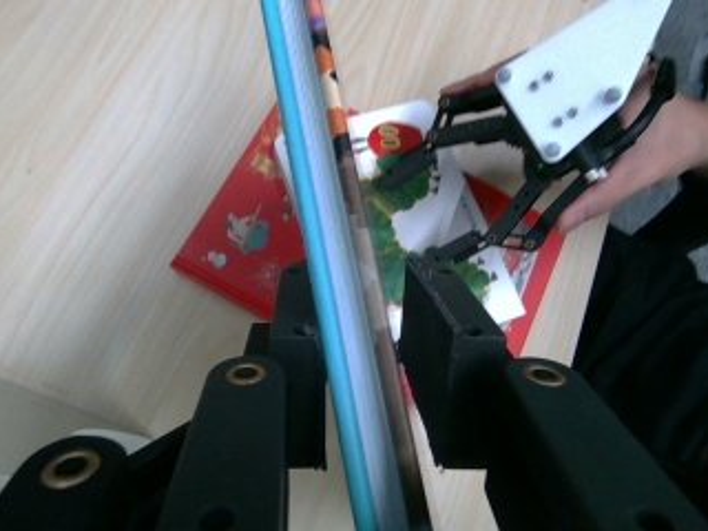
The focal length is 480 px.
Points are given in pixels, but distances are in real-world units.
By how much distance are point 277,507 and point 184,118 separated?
1.176 ft

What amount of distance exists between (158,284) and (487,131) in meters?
0.239

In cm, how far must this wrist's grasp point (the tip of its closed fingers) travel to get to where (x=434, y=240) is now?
24.0

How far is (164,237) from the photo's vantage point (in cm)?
33.2

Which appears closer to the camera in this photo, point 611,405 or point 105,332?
point 105,332

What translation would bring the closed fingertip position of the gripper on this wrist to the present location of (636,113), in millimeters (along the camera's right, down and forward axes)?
(145, -87, 145)

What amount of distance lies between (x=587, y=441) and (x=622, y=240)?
1.710 ft

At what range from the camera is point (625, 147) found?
0.783 feet

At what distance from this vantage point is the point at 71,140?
336 mm

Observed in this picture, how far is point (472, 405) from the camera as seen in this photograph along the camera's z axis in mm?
79

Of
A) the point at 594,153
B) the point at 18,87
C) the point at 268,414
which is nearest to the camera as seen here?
the point at 268,414

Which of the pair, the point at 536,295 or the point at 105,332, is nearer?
the point at 105,332

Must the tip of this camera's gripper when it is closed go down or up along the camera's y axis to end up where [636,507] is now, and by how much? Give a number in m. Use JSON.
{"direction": "down", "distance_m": 0.017}

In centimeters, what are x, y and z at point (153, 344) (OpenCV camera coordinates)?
(-13.5, 5.3, 31.4)

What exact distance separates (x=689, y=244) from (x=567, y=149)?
447 millimetres

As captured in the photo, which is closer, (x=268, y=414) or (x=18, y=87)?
(x=268, y=414)

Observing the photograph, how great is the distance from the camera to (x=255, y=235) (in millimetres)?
334

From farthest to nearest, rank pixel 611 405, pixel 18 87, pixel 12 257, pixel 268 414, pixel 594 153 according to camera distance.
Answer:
1. pixel 611 405
2. pixel 18 87
3. pixel 12 257
4. pixel 594 153
5. pixel 268 414

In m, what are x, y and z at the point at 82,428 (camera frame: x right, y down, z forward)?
(-0.149, 0.089, 0.253)

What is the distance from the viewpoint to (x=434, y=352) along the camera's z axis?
8.6cm

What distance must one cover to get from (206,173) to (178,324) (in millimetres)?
112

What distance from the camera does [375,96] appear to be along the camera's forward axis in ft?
1.288

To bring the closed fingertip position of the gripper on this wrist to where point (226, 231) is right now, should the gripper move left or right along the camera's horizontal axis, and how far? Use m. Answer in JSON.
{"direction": "left", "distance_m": 0.091}

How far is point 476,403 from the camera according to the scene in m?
0.079

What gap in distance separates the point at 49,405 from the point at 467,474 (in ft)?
0.895

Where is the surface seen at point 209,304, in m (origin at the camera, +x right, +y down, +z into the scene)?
(-0.101, 0.027, 0.327)

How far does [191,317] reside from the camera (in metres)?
0.323
